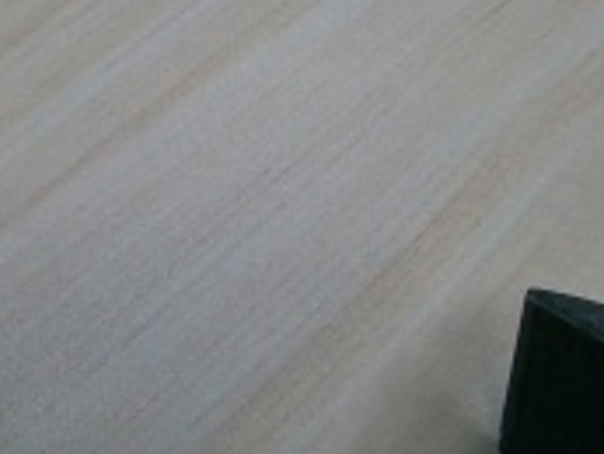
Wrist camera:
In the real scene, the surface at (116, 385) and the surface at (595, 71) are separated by 4 inches, point to point.
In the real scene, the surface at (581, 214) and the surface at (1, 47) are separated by 4 inches, point to point.
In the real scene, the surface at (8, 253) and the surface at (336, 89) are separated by 3 inches, point to point.
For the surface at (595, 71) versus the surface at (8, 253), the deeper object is the surface at (595, 71).
